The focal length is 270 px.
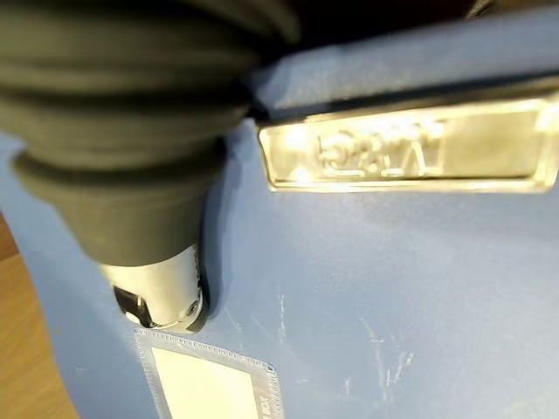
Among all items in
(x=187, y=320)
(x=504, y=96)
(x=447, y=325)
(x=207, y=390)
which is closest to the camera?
(x=504, y=96)

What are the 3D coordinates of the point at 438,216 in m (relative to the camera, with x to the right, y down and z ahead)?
(0.038, -0.001, 0.060)

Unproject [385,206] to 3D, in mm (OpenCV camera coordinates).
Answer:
(27, -3, 63)

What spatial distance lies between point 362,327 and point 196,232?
6.4 cm

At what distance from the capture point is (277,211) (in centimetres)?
7.7

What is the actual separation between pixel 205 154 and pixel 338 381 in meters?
0.092

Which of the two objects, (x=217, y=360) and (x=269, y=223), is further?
(x=217, y=360)

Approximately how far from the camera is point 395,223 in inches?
2.53

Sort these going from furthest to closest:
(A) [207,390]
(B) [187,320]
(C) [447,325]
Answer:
(A) [207,390] → (B) [187,320] → (C) [447,325]

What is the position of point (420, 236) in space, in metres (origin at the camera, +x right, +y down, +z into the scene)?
(0.035, 0.003, 0.063)

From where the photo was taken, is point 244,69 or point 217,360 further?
point 217,360

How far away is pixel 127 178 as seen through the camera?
0.063 metres

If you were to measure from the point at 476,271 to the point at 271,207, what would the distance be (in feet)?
0.163

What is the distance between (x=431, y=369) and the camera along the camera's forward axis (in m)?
0.076

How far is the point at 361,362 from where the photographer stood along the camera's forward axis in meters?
0.089

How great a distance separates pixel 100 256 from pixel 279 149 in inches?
2.80

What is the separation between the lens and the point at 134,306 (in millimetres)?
116

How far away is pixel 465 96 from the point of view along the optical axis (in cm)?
4.9

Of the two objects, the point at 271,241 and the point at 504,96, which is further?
the point at 271,241

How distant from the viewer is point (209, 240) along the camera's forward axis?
0.335 ft

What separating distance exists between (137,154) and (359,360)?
88mm

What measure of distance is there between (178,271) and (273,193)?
0.060 m

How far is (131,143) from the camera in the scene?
0.058 meters
